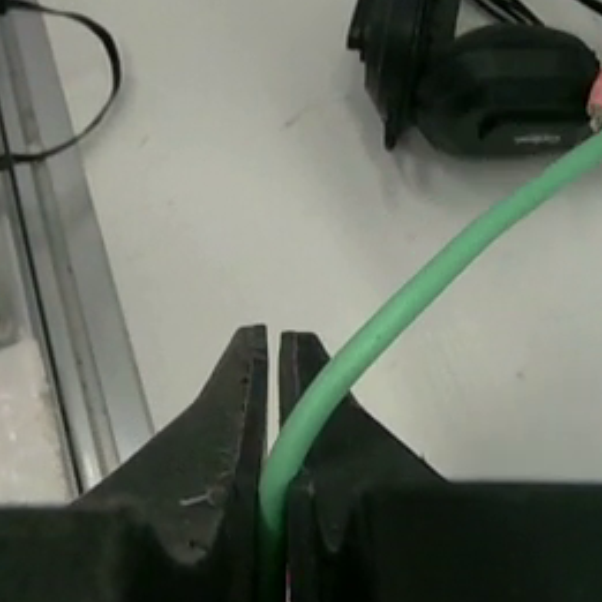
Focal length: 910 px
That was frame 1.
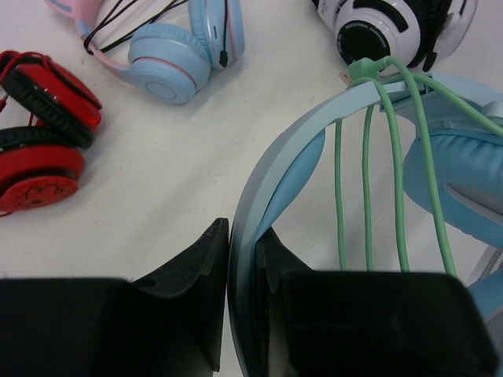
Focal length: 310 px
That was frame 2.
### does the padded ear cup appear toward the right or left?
left

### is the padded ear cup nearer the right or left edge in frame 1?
right

